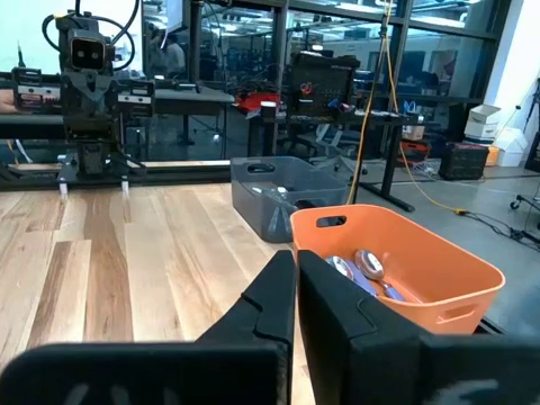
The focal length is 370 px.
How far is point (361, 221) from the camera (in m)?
0.48
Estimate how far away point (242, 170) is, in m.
0.67
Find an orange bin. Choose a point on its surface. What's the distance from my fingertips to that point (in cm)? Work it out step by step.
Where the fingertips would meet: pixel (297, 264), depth ≈ 10.9 cm
Orange bin: pixel (449, 282), depth ≈ 38.7 cm
Ahead = object depth - fingertip depth = 38.7 - 10.9 = 27.8 cm
Right of the fingertips ≈ 18.9 cm
Down from the fingertips ≈ 6.7 cm
Straight-line distance = √(ahead² + right² + down²) = √(27.8² + 18.9² + 6.7²) = 34.3 cm
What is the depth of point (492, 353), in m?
0.04
